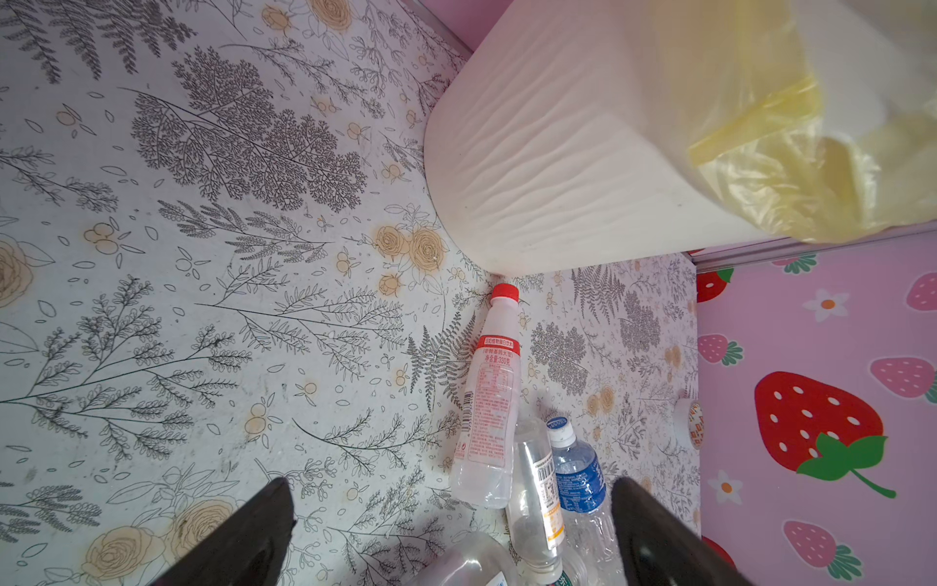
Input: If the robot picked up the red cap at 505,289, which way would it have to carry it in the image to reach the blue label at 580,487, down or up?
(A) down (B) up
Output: (A) down
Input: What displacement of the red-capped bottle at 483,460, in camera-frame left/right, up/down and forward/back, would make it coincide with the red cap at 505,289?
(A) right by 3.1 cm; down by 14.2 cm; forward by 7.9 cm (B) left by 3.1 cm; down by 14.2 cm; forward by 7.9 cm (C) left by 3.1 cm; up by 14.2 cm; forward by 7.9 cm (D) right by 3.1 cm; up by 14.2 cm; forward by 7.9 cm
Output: (D) right by 3.1 cm; up by 14.2 cm; forward by 7.9 cm
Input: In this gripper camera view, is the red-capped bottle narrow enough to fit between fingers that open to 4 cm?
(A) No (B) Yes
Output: (A) No
